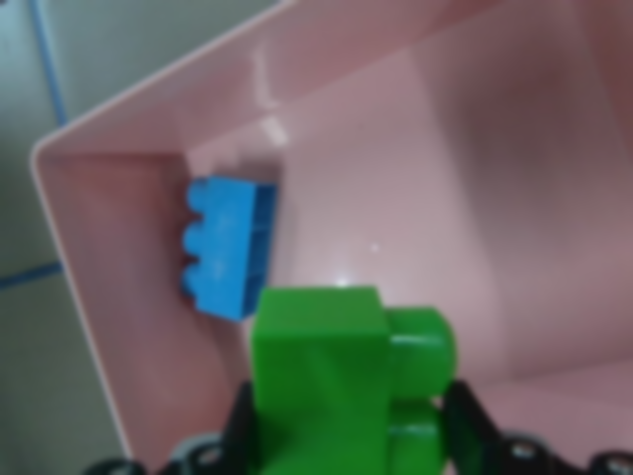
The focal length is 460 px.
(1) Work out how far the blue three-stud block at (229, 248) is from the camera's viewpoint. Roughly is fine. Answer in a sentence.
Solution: The blue three-stud block at (229, 248) lies at roughly 0.31m from the camera.
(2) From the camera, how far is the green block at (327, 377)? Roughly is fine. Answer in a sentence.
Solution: The camera is separated from the green block at (327, 377) by 0.13m.
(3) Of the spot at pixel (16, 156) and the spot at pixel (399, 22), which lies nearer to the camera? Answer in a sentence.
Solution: Of the spot at pixel (16, 156) and the spot at pixel (399, 22), the one in front from the camera's view is the spot at pixel (399, 22).
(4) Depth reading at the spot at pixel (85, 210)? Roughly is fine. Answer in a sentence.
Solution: The distance from the camera to the spot at pixel (85, 210) is 0.29m.
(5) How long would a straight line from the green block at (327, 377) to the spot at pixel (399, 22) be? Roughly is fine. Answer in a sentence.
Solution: Measured in 3D, the distance from the green block at (327, 377) to the spot at pixel (399, 22) is 0.21m.
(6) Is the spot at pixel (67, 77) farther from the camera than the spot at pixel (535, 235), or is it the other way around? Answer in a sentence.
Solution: Of the pair the spot at pixel (67, 77) and the spot at pixel (535, 235), the one farther out is the spot at pixel (67, 77).
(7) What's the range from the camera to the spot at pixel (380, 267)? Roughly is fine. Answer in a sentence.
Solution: The spot at pixel (380, 267) appears at a camera distance of 0.31m.
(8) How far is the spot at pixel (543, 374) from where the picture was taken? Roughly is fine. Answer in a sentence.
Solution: The spot at pixel (543, 374) sits 0.28m from the camera.
